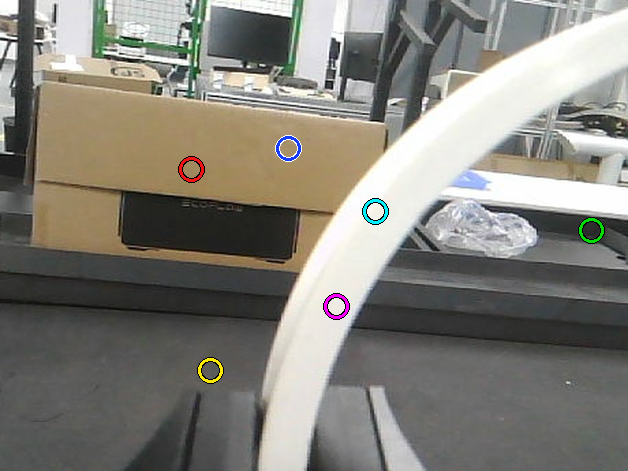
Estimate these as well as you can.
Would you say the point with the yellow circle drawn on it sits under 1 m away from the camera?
Yes.
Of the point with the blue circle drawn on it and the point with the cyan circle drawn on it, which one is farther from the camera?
point with the blue circle drawn on it
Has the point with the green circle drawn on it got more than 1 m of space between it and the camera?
Yes.
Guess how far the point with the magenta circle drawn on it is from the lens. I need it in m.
0.094
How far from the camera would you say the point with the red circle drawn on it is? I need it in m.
0.900
